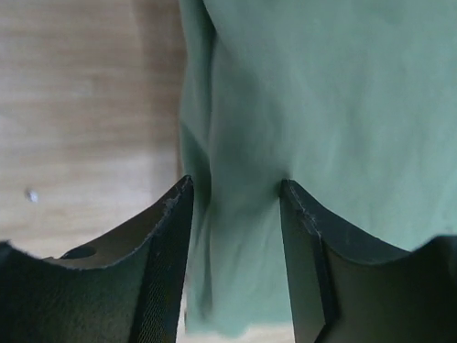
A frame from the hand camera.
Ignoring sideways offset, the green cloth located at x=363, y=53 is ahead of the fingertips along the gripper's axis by 63 millimeters.
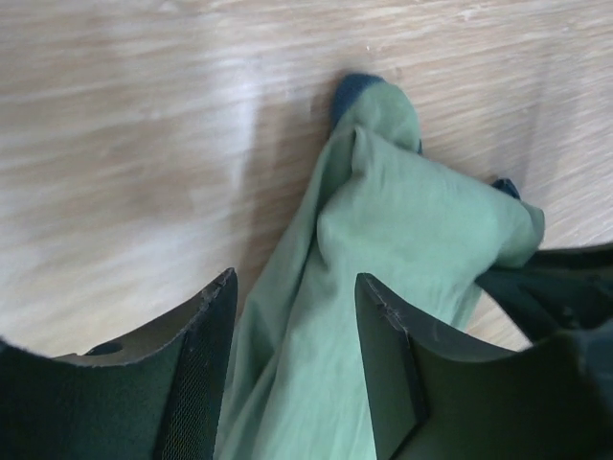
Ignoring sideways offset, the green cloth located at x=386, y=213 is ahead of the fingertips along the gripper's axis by 45 millimeters.
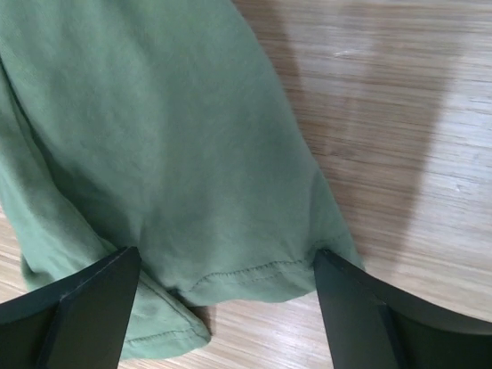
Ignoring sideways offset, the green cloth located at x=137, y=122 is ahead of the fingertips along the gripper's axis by 43 millimeters.
